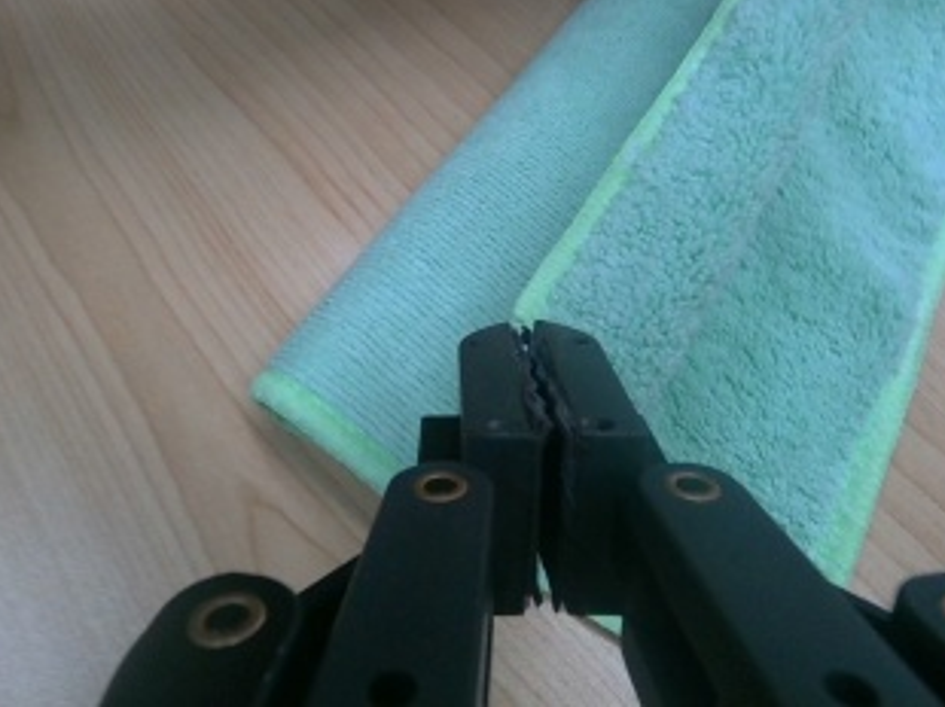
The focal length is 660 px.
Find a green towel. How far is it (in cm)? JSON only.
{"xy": [751, 257], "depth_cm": 17.0}
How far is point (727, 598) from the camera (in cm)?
5.5
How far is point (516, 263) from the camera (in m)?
0.169
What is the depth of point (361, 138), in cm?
19.5
